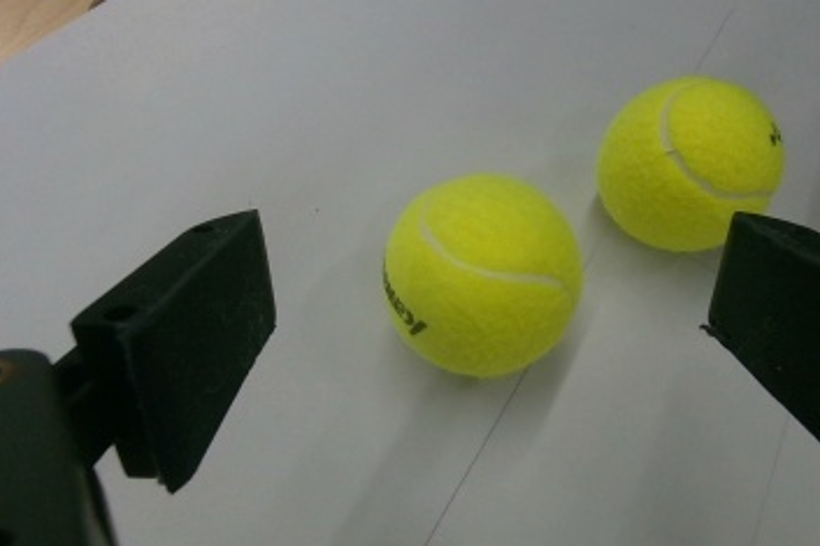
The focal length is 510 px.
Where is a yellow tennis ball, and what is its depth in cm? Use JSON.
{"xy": [482, 252], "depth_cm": 14.0}
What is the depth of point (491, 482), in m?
0.170
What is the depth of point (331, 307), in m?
0.197
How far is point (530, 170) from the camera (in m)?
0.238
